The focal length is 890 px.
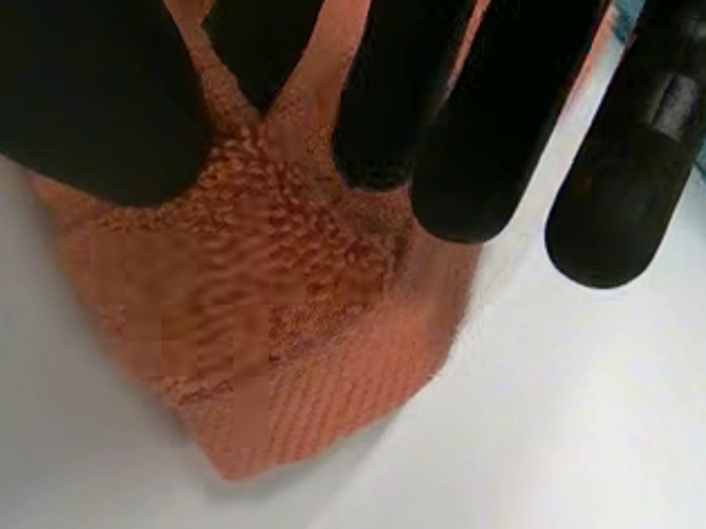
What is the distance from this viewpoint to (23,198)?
0.498ft

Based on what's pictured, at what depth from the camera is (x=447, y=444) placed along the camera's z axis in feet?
0.616

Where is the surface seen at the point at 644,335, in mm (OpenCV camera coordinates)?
(82, 20, 250)

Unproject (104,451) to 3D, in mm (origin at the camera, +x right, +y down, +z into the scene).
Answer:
(-40, 30, 141)

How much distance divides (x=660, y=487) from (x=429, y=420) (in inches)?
3.16

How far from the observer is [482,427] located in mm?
196

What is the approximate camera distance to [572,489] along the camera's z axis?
207mm

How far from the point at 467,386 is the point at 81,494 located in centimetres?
9.1

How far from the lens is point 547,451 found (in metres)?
0.207

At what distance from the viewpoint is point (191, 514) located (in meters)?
0.147

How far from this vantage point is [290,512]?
0.158 meters

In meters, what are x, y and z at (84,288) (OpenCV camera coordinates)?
(-0.046, 0.004, 0.150)

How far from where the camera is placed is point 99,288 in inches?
5.88

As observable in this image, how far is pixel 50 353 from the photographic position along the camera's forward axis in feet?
0.462
